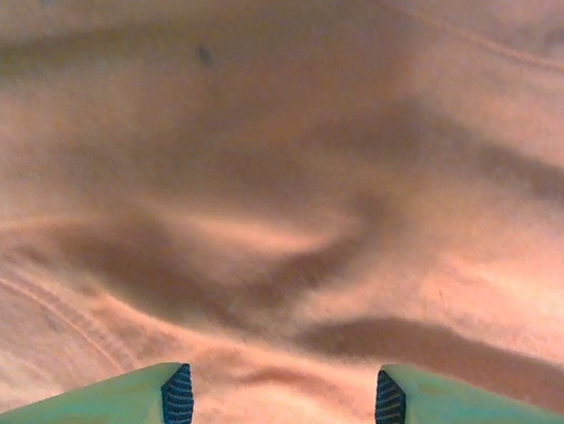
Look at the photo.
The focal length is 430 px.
(1) Give me the direct distance from the bright orange thin-cloth t-shirt at [286, 182] to pixel [50, 231].
Solution: Estimated: 0.06 metres.
(2) Is pixel [268, 160] more than 0.058 metres from where the picture was taken? (Y/N)
Solution: Y
(3) What depth does the camera see pixel [422, 315] at?
Solution: 0.12 metres.
(4) Looking at this photo, what's the depth of the bright orange thin-cloth t-shirt at [286, 182]?
Solution: Roughly 0.11 metres from the viewpoint.
(5) Camera distance of pixel [188, 52]?
Solution: It's about 0.10 metres away.
(6) Measure the straight-line distance from pixel [268, 160] to pixel [109, 278].
Solution: I get 0.05 metres.
(7) How far off is pixel [50, 231] from whoever took this picture?
Solution: 0.11 metres from the camera.
(8) Between pixel [422, 315] and pixel [359, 18], what's the distance?
Solution: roughly 0.08 metres
